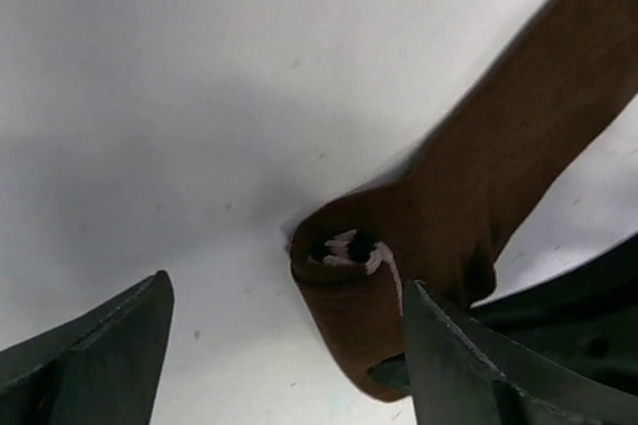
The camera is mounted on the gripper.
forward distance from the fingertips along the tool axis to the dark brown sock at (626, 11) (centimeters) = 12.1
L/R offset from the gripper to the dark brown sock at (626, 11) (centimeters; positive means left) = -13.0
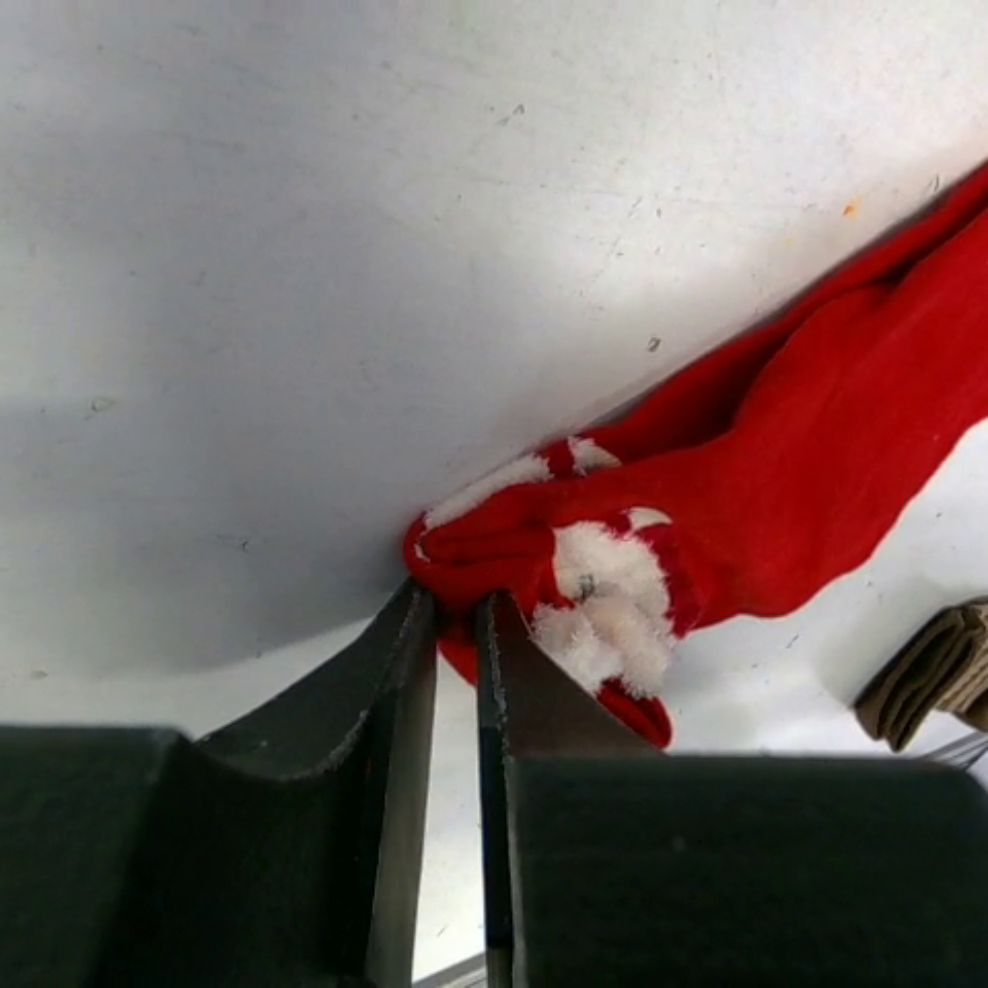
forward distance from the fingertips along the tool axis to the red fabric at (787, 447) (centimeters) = 2.6
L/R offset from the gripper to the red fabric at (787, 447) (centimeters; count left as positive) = -6.3
